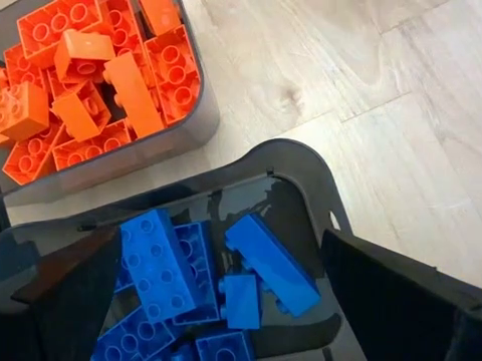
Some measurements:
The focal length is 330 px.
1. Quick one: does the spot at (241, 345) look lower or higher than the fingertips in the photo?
In the photo, the spot at (241, 345) appears lower than the fingertips.
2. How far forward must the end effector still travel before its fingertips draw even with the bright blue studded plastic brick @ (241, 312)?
Something like 6 centimetres.
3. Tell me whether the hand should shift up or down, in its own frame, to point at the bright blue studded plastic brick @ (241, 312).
It's down.
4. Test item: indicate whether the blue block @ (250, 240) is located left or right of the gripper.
Right, as far as I can tell.
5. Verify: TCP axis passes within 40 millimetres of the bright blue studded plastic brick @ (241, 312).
no
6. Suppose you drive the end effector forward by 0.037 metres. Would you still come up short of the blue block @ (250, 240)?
yes
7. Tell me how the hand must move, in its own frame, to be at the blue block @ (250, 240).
It's 2 centimetres to the right, 5 centimetres down and 8 centimetres forward in the gripper's frame.
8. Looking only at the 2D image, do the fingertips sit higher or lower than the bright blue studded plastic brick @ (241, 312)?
The fingertips are higher in the 2D image.
